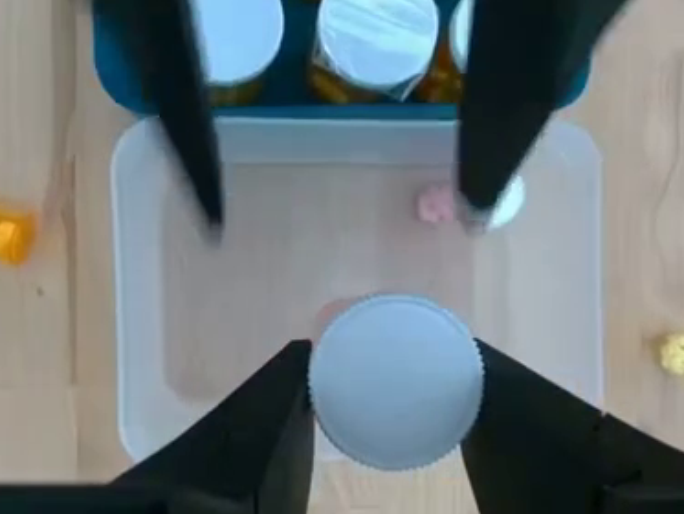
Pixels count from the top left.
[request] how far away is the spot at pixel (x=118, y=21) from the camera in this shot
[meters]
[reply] 0.09 m
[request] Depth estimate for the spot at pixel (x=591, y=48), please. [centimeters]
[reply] 11 cm
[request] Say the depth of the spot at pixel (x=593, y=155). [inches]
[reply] 9 in
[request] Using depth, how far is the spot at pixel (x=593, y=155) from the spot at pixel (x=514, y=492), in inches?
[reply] 7 in
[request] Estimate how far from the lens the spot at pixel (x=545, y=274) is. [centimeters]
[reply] 30 cm
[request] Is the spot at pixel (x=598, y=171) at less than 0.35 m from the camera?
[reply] yes
